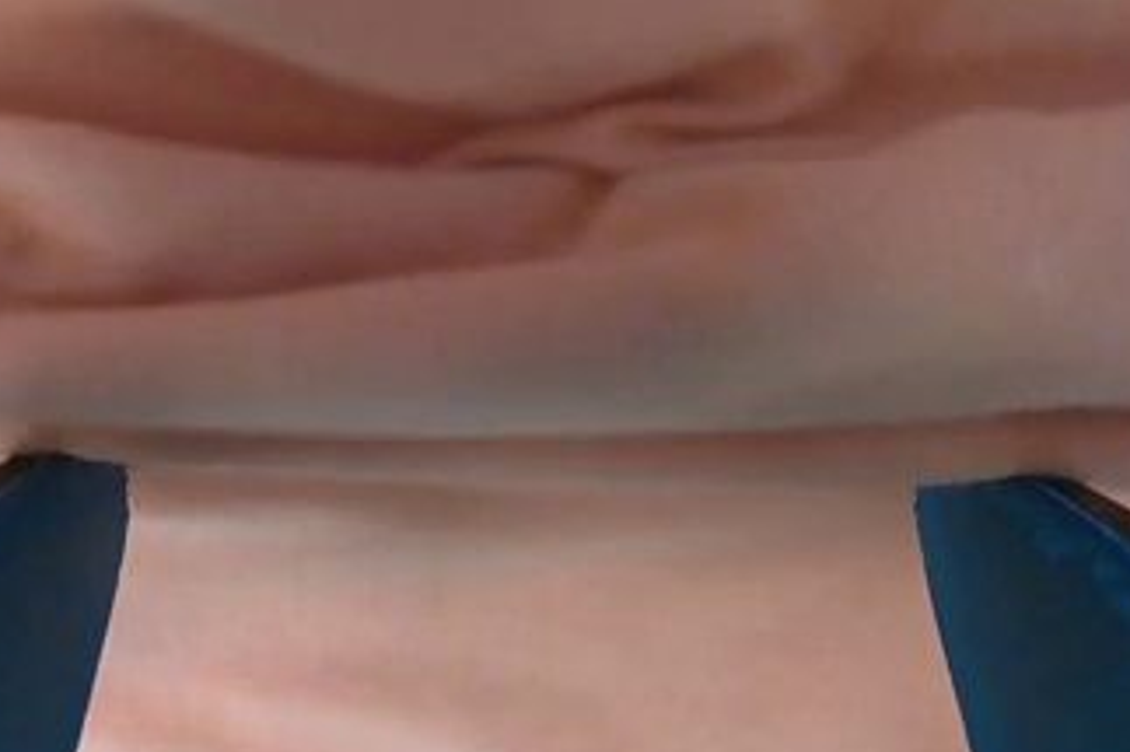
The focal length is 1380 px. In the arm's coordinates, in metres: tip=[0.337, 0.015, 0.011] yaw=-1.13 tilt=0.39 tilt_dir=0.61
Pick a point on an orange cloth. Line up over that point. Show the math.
Orange cloth: pixel (561, 19)
Spot straight below the gripper: (520, 450)
Offset right in the image ≈ 0.004 m
Offset up in the image ≈ 0.049 m
Image right, in the arm's axes = (cos(yaw), sin(yaw)) = (cos(-1.13), sin(-1.13)) = (0.427, -0.904)
Image up, in the arm's axes = (-sin(yaw), cos(yaw)) = (0.904, 0.427)
Move = offset right · image right + offset up · image up = 0.004 · (0.427, -0.904) + 0.049 · (0.904, 0.427) = (0.046, 0.017) m
New position = tip + move = (0.337, 0.015) + (0.046, 0.017) = (0.383, 0.032) m
Length of the move = √(0.046² + 0.017²) = 0.049 m
Lined up before the move (within 0.02 m)? 0.049 ≥ 0.02, so no
